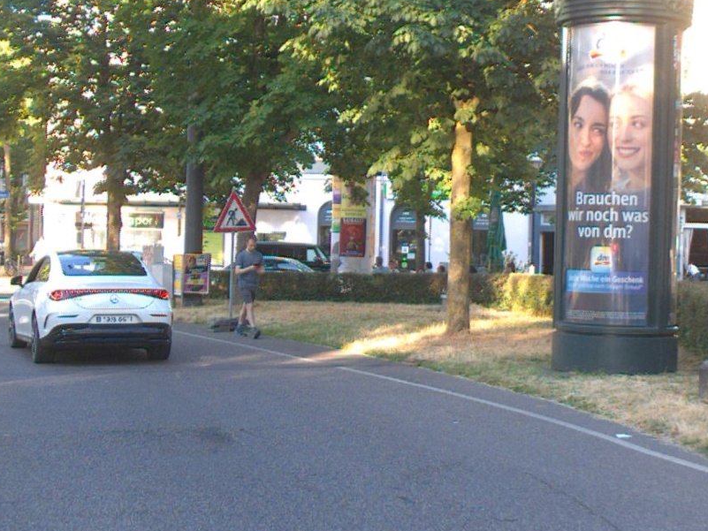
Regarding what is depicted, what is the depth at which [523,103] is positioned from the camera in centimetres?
2008

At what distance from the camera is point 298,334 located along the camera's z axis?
81.8 ft

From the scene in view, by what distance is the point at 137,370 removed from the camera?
1823 centimetres

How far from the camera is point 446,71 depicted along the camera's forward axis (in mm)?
21397

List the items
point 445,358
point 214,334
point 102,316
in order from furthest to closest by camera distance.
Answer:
point 214,334 > point 445,358 > point 102,316

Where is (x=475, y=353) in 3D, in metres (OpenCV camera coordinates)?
(1.63, 1.13, 19.13)

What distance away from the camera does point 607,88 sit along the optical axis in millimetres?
16781

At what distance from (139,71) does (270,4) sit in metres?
15.2

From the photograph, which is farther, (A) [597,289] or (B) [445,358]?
(B) [445,358]

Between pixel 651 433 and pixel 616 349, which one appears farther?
pixel 616 349

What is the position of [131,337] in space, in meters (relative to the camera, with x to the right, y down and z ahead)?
(-2.86, 0.87, 18.52)

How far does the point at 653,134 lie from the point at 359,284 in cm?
2000

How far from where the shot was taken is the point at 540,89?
19.9 m

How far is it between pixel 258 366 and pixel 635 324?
203 inches

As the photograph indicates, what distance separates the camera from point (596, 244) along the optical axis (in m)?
17.0

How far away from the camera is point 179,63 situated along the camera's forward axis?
31.3 meters

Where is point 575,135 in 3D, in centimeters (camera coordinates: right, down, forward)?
(268, -150, 1708)

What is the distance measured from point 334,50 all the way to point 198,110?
8914 mm

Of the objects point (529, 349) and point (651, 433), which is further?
point (529, 349)

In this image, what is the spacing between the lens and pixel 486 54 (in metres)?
18.8

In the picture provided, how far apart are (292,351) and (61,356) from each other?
13.3ft

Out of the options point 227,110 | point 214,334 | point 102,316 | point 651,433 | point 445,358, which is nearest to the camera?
point 651,433

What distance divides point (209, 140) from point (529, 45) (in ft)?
35.4
